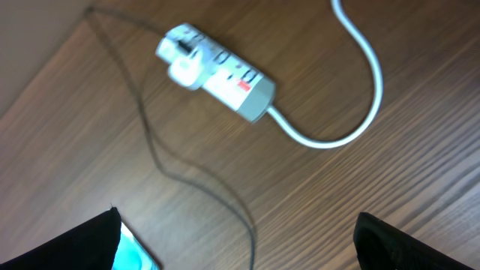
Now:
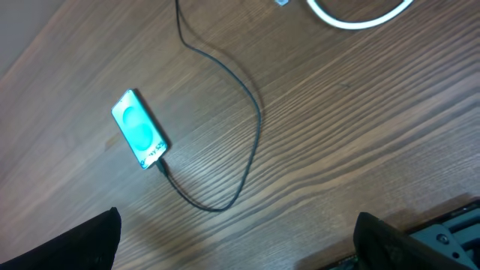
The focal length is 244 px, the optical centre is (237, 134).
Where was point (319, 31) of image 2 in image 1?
[294, 147]
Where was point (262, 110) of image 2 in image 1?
[253, 226]
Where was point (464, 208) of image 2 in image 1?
out of view
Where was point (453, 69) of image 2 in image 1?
[414, 180]
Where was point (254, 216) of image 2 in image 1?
out of view
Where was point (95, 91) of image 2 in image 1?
[64, 213]
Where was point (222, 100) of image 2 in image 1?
[210, 217]
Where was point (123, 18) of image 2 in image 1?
[84, 131]
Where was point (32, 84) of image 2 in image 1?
out of view
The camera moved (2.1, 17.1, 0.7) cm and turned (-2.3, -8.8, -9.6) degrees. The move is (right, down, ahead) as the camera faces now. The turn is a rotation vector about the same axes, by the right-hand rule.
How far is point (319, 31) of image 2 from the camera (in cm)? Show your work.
In image 1: (294, 147)
Lens distortion: small
Without the rotation = (294, 147) rotated by (2.3, 8.8, 9.6) degrees = (333, 151)
Disparity in y = 151 - 31 = 120 px
Pixels from centre = 151 - 134 = 17 px
Depth = (focal length × move down - pixels from centre × move ahead) / disparity = (244 × 17.1 - 17 × 0.7) / 120 = (4172.4 - 11.9) / 120 = 4160.5 / 120 = 34.7 cm
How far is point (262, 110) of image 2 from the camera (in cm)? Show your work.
In image 1: (253, 226)
Lens distortion: small
Without the rotation = (253, 226) rotated by (2.3, 8.8, 9.6) degrees = (276, 221)
Disparity in y = 221 - 110 = 111 px
Pixels from centre = 221 - 134 = 87 px
Depth = (focal length × move down - pixels from centre × move ahead) / disparity = (244 × 17.1 - 87 × 0.7) / 111 = (4172.4 - 60.9) / 111 = 4111.5 / 111 = 37.0 cm
